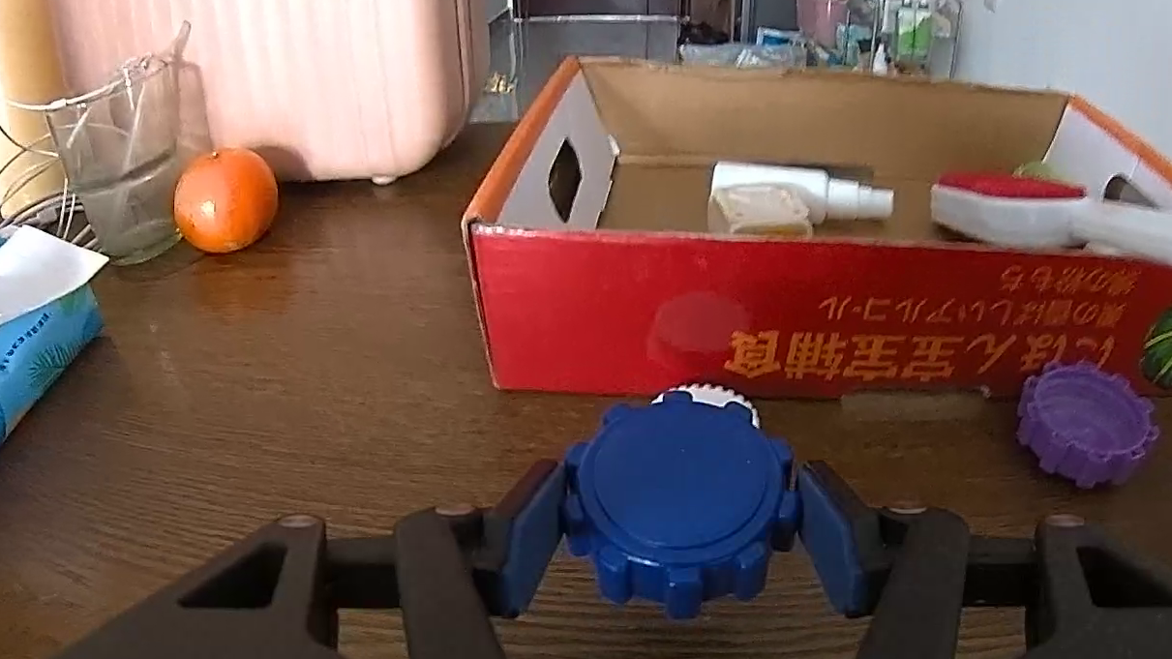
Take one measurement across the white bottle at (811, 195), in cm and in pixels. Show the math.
Real size ≈ 9.7 cm
Edges: (714, 167), (888, 217)
Size in pixels = √((888 - 714)² + (217 - 167)²) = 181 px
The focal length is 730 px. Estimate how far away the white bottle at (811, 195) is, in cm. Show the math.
Distance = focal length · real size / size in pixels = 730 · 9.7 / 181 = 39.1 cm
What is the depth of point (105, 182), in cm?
31.8
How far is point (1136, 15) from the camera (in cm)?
99.5
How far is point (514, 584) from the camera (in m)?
0.097
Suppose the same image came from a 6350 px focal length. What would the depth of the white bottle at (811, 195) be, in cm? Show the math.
Distance = focal length · real size / size in pixels = 6350 · 9.7 / 181 = 340.3 cm
